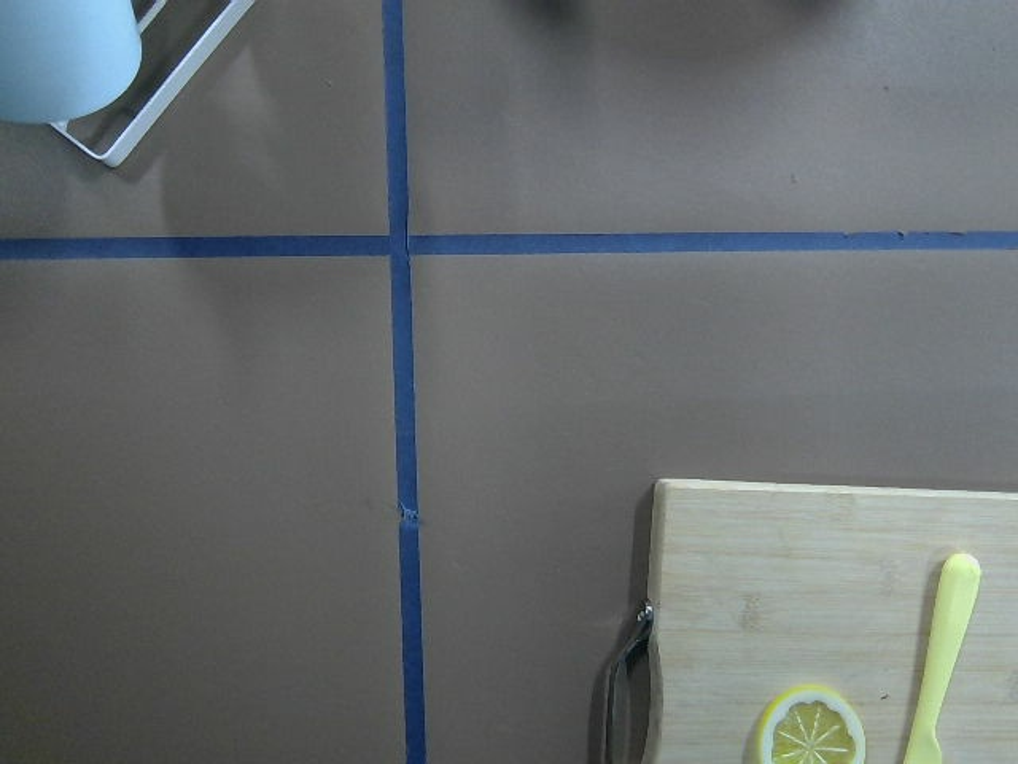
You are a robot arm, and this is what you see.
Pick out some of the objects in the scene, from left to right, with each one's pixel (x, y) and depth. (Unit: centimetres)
light blue cup: [61, 59], 25.2 cm
wooden cutting board: [757, 592], 37.6 cm
yellow lemon slice: [805, 723], 37.5 cm
yellow plastic knife: [959, 576], 38.2 cm

